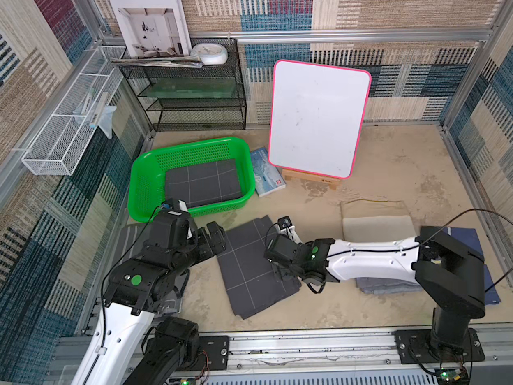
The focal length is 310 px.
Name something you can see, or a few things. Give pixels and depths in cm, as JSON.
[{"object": "wooden whiteboard easel stand", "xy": [333, 183], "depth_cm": 99.9}, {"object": "black wire shelf rack", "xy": [210, 96], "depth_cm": 95.3}, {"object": "blue paperback book", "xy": [269, 180], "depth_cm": 104.6}, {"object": "pink framed whiteboard", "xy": [303, 121], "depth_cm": 95.6}]
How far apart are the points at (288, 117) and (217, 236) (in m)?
0.444
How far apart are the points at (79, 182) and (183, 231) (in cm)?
49.3
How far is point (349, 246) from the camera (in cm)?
58.3
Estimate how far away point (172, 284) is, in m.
0.513
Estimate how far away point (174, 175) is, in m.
1.061
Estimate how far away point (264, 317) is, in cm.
80.2
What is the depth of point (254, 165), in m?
1.088
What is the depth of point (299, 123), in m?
0.962
